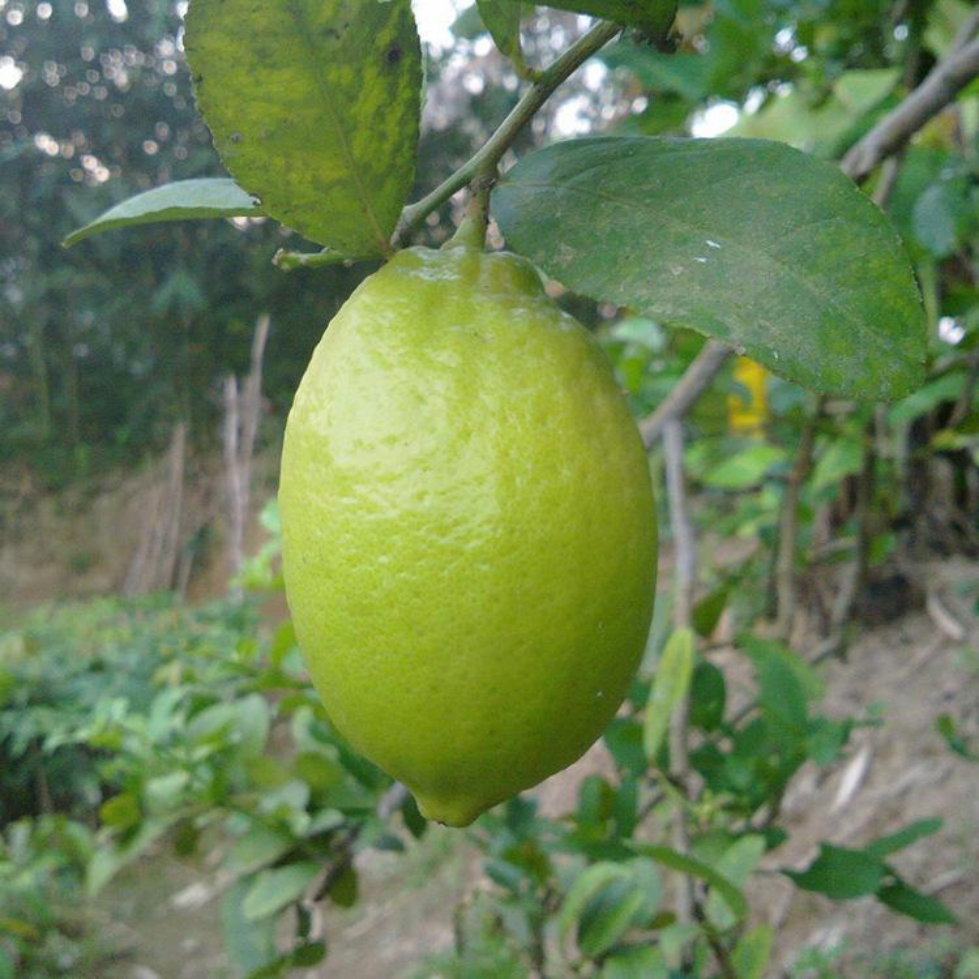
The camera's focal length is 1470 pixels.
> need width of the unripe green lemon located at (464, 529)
5.9 cm
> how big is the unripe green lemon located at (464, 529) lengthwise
8.9 cm
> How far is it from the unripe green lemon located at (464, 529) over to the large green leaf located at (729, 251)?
5.9 cm
